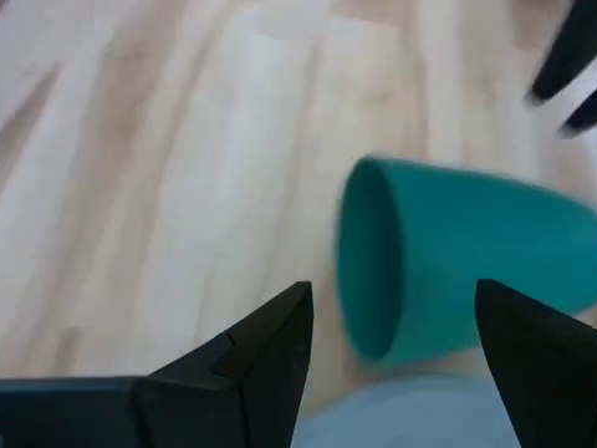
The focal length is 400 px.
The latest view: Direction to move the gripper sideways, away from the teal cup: left.
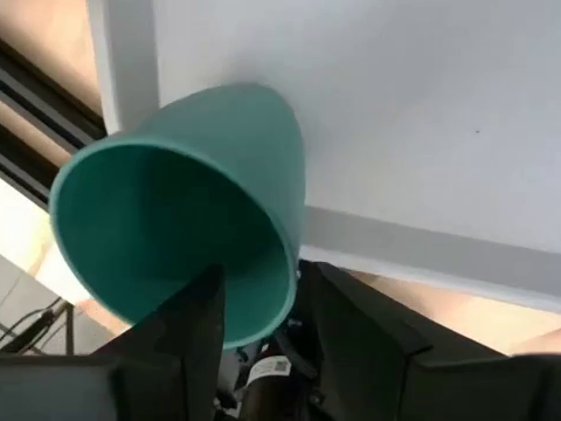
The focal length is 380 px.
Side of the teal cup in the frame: left.
